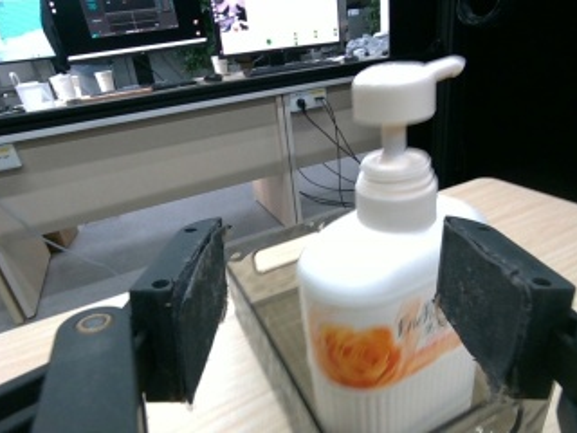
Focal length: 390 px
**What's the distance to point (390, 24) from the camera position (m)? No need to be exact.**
1.29 m

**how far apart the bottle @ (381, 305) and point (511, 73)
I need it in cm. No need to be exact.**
132 cm

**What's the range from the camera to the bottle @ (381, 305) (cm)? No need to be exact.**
17 cm

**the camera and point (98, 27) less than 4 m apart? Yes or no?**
yes

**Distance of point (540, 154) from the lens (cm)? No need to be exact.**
120 cm

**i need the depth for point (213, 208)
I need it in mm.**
2354 mm

